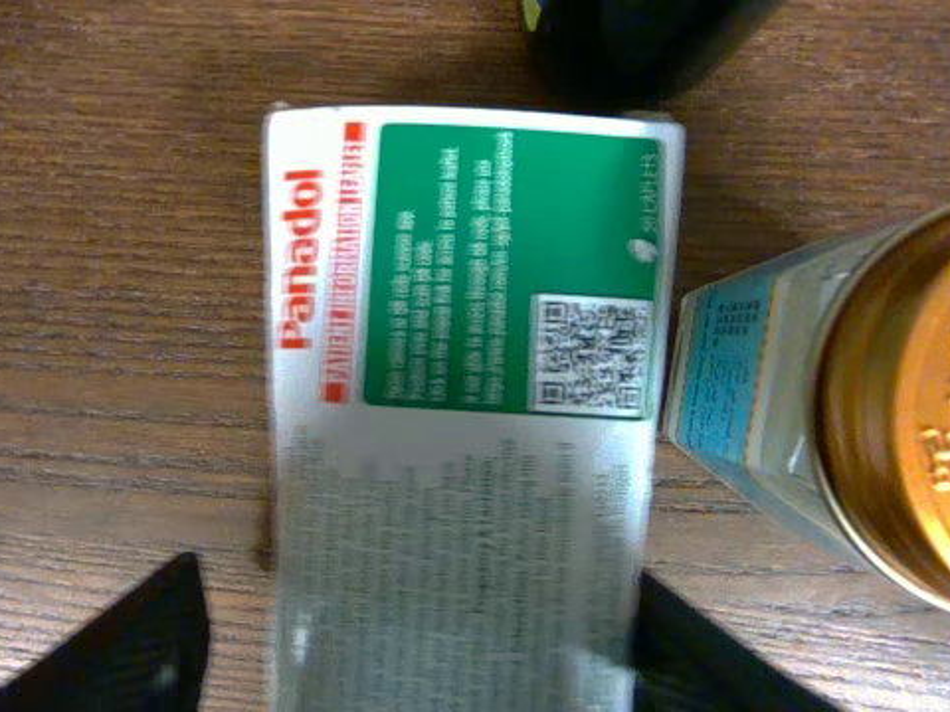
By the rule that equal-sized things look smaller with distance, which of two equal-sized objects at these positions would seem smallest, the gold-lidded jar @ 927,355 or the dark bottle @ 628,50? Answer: the dark bottle
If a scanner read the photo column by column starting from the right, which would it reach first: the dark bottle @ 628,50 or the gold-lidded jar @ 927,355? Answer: the gold-lidded jar
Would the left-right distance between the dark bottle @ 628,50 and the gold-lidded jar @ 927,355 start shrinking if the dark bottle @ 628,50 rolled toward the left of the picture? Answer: no
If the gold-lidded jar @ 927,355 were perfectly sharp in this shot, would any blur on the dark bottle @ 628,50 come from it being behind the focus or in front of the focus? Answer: behind the focus
